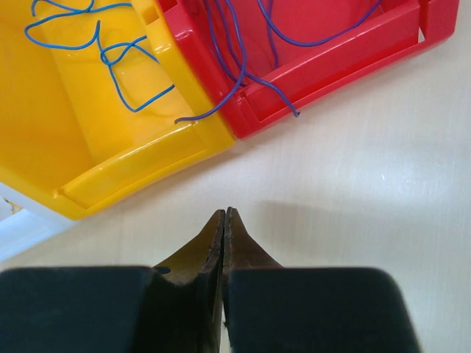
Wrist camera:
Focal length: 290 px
Which direction, left or right, aligns the end effector with the yellow bin at x=77, y=152?
Answer: Pretty sure it's left.
After a 0.09 m push forward along its pointing axis, is the end effector still shy of the yellow bin at x=77, y=152? (Y/N)
Answer: N
